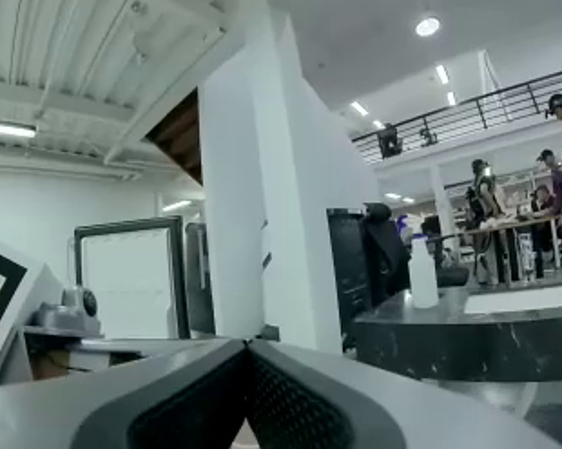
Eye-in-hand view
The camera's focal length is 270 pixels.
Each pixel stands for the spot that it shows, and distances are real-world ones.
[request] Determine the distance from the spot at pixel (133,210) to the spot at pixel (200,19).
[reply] roughly 331 centimeters
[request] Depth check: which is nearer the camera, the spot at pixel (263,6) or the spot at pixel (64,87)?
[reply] The closer one is the spot at pixel (263,6).
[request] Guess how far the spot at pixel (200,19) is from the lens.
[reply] 153 centimeters or so.
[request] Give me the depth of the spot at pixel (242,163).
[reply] It's 214 centimeters away.
